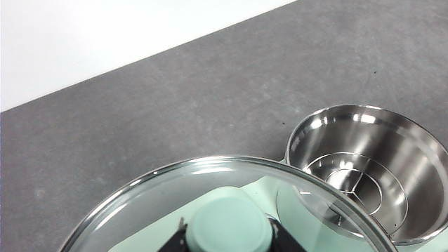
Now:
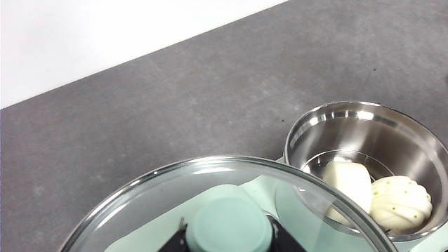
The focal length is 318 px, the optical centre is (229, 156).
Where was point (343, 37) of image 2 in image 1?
[344, 40]
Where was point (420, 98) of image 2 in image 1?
[420, 101]
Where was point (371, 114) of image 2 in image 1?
[373, 118]
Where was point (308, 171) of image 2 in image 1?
[309, 173]
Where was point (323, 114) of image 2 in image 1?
[324, 117]
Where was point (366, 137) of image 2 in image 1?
[368, 140]
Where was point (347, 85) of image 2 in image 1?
[348, 88]
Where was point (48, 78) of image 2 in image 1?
[49, 81]
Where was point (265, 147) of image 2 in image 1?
[266, 149]
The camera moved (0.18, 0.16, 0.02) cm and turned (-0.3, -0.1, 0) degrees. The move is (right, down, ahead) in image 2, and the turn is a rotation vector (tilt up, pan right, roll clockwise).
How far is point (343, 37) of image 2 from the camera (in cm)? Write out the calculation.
Match in image 1: (344, 40)
Lens distortion: small
With the camera's turn undone = (344, 40) rotated by (0.3, 0.1, 0) degrees = (345, 38)
Shift in x = 345 − 343 = 2 px, too small to triangulate
Depth by eye ≈ 66.0 cm
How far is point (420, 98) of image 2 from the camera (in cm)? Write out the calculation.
Match in image 1: (420, 101)
Lens distortion: small
With the camera's turn undone = (420, 101) rotated by (0.3, 0.1, 0) degrees = (421, 99)
Shift in x = 421 − 420 = 1 px, too small to triangulate
Depth by eye ≈ 55.3 cm
